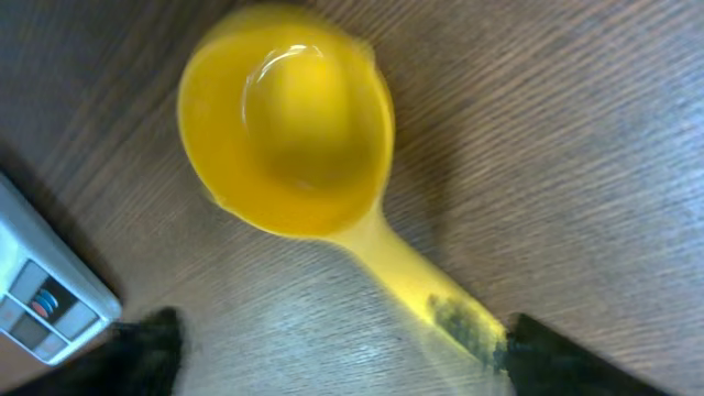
the scale at (59, 307) forward separation from fingertips along the tool axis: 11.6 cm
the yellow scoop at (287, 110) forward separation from fingertips along the tool axis: 5.5 cm
hand-cam up/down offset from the tool axis to the yellow scoop at (287, 110): up 4.7 cm
the yellow scoop at (287, 110) horizontal side vs hand: left
